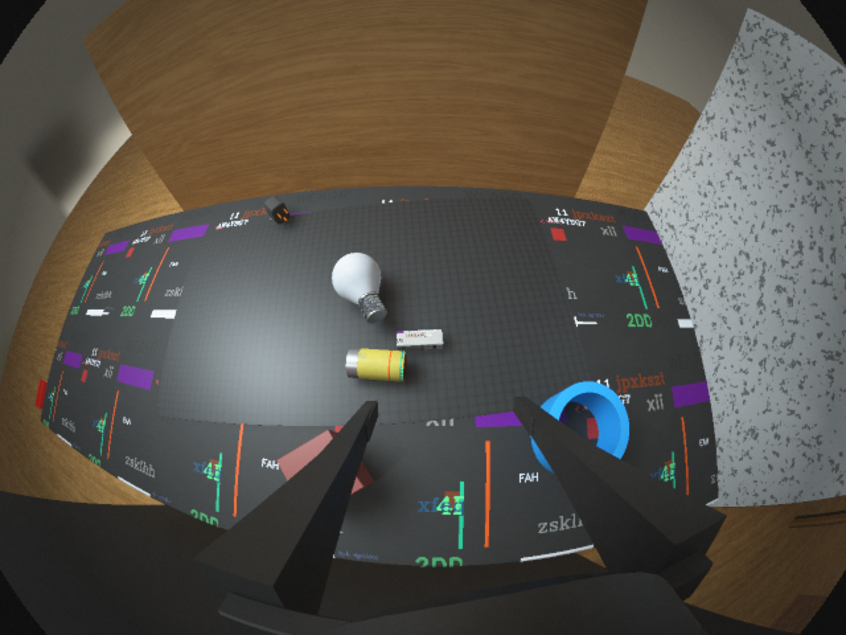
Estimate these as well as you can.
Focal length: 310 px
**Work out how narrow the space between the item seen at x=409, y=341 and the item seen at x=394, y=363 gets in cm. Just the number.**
0.7

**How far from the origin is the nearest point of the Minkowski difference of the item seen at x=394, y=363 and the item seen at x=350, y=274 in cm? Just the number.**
2.9

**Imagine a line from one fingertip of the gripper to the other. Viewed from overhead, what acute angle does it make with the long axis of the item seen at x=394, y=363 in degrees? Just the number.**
4

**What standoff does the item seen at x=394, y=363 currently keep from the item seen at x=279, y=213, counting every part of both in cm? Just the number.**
24.5

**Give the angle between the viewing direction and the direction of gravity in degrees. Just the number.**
26

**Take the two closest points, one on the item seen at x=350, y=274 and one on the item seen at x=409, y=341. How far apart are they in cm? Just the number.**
2.1

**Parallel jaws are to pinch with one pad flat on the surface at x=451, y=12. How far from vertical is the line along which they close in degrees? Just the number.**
90

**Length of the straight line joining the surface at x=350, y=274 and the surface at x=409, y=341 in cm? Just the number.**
9.9

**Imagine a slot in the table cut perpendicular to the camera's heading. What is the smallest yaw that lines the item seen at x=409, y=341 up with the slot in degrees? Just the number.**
2

